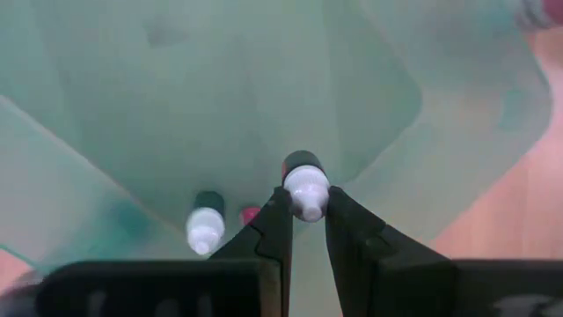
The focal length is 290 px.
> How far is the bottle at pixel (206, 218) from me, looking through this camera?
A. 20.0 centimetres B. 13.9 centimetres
B. 13.9 centimetres
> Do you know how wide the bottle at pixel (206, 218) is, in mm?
18 millimetres
